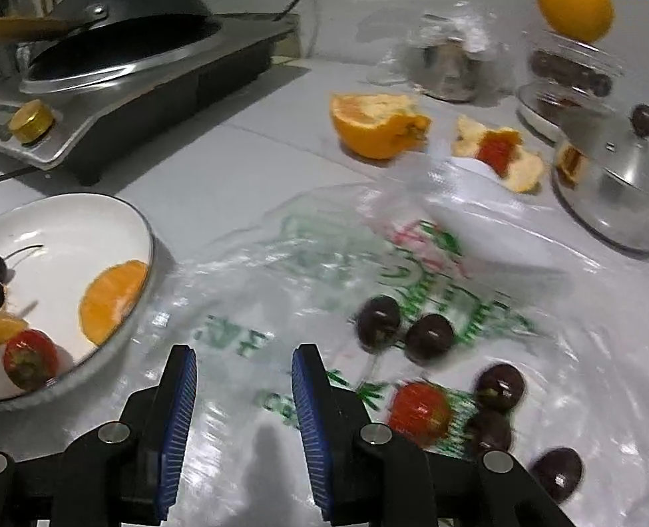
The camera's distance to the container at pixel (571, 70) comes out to 0.371 m.
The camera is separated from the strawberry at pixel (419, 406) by 0.172 m.
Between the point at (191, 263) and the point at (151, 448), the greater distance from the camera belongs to the point at (191, 263).
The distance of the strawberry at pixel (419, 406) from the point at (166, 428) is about 0.125 m.
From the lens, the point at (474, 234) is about 0.193 m away.
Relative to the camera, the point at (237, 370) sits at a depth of 0.211 m.
